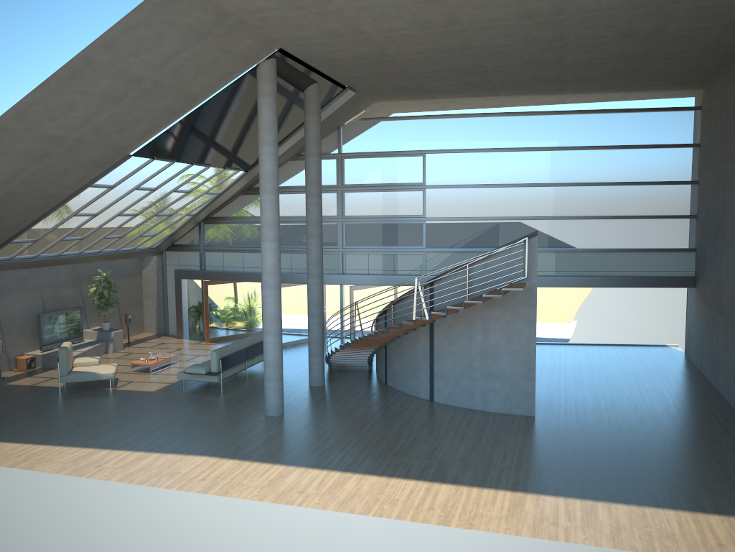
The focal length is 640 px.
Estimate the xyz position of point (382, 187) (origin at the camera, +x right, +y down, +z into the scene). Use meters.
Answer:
(0.44, -2.50, 18.09)

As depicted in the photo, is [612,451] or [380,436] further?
[380,436]

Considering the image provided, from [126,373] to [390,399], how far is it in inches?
281

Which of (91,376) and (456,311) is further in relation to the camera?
(91,376)

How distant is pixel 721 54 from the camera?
12877 mm

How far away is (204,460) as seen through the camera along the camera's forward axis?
1039 centimetres

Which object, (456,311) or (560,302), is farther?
(560,302)

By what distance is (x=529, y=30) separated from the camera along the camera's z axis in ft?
36.3

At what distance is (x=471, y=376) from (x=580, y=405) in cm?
239

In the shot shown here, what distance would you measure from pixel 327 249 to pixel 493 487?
10.7 metres

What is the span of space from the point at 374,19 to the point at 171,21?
3.19 meters

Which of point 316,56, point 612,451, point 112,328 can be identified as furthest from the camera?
point 112,328

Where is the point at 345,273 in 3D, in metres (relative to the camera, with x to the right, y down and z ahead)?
(-0.64, -0.07, 18.66)

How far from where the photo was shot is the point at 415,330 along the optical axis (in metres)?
13.6

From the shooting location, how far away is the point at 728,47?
12276 mm

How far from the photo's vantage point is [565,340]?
19985 mm

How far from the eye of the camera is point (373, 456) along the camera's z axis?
1048cm

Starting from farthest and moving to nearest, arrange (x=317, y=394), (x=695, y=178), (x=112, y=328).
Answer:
(x=112, y=328), (x=695, y=178), (x=317, y=394)

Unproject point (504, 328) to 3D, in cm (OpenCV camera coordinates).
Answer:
(269, 102, 1253)

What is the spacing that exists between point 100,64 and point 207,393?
755cm

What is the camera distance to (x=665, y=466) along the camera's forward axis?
392 inches

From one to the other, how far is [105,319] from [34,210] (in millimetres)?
6486

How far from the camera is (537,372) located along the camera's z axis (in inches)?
629
